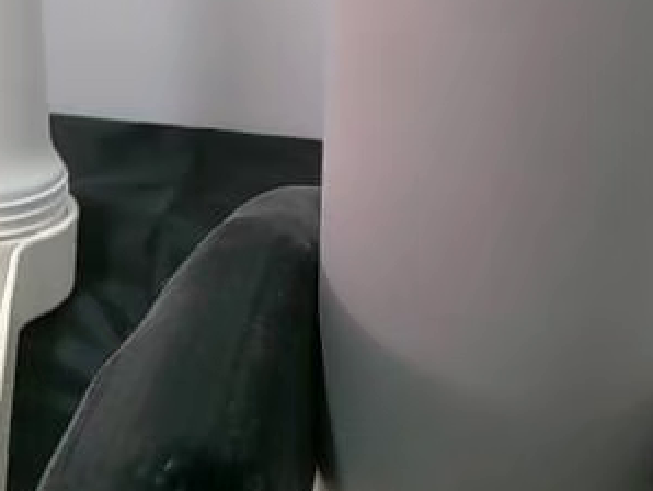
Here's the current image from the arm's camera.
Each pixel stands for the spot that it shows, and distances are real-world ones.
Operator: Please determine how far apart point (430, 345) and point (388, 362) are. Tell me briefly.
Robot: The distance of point (430, 345) from point (388, 362) is about 0.2 inches.
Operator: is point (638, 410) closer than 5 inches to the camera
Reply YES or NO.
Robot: YES.
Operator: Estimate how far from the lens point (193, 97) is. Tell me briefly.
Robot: The range from the camera to point (193, 97) is 18.8 inches.
